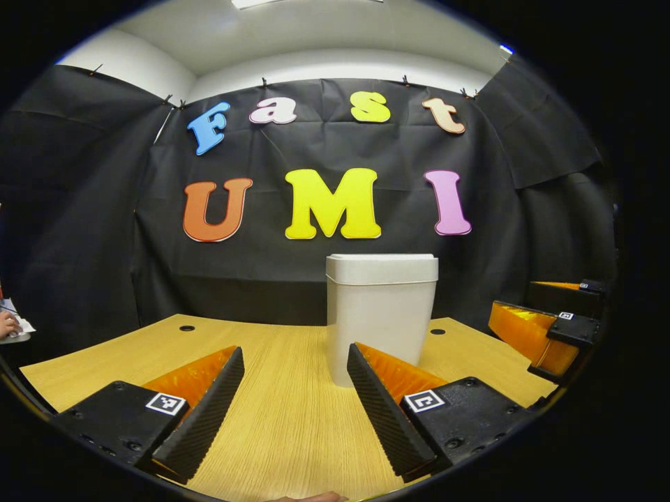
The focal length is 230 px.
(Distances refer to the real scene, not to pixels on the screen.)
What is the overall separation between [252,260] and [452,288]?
0.762m

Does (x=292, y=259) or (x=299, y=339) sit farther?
(x=292, y=259)

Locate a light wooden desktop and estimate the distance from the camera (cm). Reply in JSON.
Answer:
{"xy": [286, 411], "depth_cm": 25.6}

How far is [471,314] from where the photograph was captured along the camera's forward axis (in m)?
0.771

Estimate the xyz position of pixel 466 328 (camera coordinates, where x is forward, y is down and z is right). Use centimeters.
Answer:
(63.3, 28.9, 46.7)

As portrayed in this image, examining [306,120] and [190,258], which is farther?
[306,120]

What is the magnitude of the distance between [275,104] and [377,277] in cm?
101.7

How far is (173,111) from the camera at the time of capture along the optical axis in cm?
74.2

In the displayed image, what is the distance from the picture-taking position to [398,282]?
337 millimetres

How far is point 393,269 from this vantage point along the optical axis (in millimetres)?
335

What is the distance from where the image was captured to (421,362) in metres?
0.427

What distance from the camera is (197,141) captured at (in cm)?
77.2

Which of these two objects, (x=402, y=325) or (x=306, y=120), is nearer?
(x=402, y=325)

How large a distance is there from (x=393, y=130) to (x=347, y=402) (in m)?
1.055

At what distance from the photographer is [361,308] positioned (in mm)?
335

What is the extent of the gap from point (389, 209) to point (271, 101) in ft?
2.633

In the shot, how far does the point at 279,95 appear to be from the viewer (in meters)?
0.832

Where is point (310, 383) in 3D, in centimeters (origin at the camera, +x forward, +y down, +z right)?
(35.2, 28.5, -3.5)
